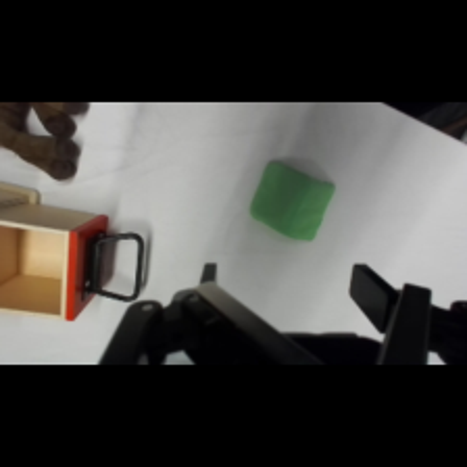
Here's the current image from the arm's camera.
If a push sent the green block at (288, 201) sliding toward the brown toy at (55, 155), which direction would it head from the camera's viewpoint, right or left?
left

Which would be the incorrect pick if the instruction was 'take the one on the left in this view', the green block at (288, 201) or the brown toy?
the green block

